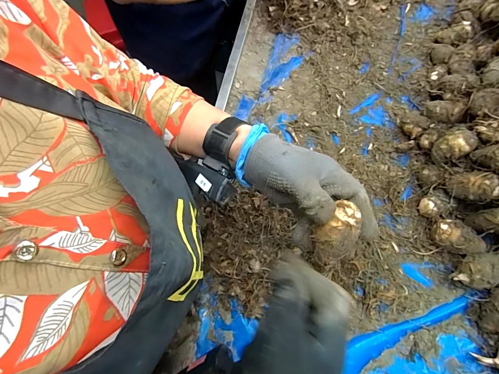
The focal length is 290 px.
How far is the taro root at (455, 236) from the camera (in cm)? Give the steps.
Edge pixels: (432, 226), (486, 250)
Physical span: about 8.4 cm
Span in the image = sqrt((486 - 432)^2 + (250 - 226)^2) = 59 px
Depth = focal length * physical span / span in the image = 290 * 8.4 / 59 = 41.3 cm
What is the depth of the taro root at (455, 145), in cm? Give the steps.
Edge pixels: (431, 156), (475, 134)
Physical span: about 7.2 cm
Span in the image = sqrt((475 - 431)^2 + (156 - 134)^2) = 49 px
Depth = focal length * physical span / span in the image = 290 * 7.2 / 49 = 42.6 cm
